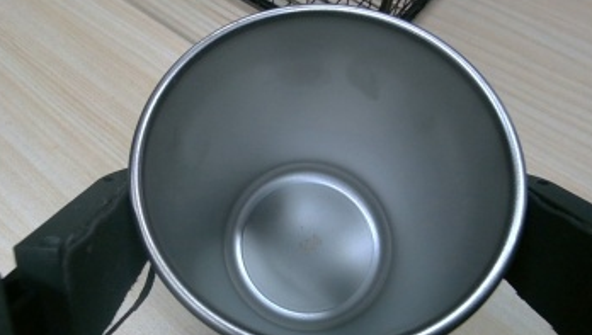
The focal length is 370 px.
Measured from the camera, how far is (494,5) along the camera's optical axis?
254mm

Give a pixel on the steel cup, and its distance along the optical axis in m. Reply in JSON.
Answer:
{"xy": [324, 184], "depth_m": 0.127}

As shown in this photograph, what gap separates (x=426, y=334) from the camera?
0.065m

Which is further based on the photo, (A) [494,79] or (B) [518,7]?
(B) [518,7]

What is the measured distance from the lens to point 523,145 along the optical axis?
20.5cm

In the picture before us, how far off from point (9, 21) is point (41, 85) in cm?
6.8

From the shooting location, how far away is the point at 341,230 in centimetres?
12.1

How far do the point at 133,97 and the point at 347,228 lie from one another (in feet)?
0.514

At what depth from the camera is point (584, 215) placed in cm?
6.8

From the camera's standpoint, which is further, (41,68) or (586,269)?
(41,68)

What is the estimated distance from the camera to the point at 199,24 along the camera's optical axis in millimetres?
240

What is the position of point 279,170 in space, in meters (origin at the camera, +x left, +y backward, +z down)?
(0.006, -0.126, 0.001)

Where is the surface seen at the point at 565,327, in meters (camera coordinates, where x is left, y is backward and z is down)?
(-0.051, -0.072, 0.030)

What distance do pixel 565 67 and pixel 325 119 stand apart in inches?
7.93

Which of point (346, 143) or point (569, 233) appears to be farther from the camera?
point (346, 143)

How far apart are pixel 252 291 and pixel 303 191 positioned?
36 mm

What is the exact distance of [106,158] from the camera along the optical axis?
0.637ft

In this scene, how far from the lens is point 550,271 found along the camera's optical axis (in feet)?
0.243
